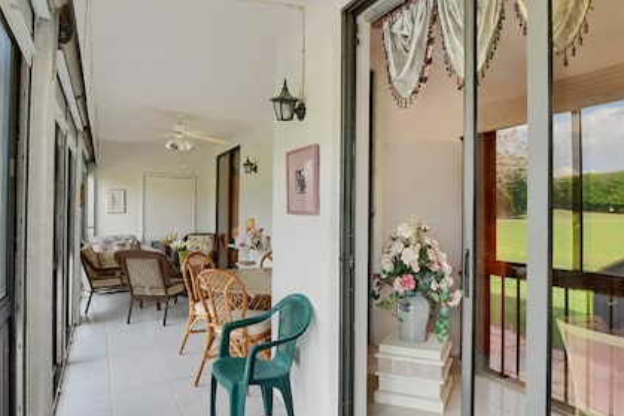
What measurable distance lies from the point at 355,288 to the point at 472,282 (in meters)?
0.94

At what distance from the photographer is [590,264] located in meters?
1.65

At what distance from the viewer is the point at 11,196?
2135 millimetres

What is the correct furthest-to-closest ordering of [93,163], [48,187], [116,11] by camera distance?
[93,163] > [116,11] > [48,187]

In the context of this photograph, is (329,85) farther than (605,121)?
Yes

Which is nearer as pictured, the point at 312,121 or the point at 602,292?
the point at 602,292

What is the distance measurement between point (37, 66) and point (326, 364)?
6.85 feet

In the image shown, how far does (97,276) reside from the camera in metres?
5.93

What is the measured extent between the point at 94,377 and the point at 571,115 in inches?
145

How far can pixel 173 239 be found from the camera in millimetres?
7738

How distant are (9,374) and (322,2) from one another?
2433 mm

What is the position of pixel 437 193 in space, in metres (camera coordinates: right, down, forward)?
(1.08, -0.13, 3.71)

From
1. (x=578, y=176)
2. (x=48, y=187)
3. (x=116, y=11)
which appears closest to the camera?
(x=578, y=176)

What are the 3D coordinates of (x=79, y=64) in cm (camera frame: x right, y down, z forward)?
(-190, -118, 381)

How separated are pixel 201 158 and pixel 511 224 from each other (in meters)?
8.40

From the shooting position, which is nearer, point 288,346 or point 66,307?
point 288,346

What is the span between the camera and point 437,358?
9.37 feet

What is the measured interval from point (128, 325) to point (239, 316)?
2.37 metres

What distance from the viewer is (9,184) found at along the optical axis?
2.12 meters

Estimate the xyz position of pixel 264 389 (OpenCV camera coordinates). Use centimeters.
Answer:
(-29, 112, 275)

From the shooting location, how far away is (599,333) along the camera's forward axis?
1750mm

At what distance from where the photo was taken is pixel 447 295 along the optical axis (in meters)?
3.04

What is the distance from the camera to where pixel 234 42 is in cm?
332
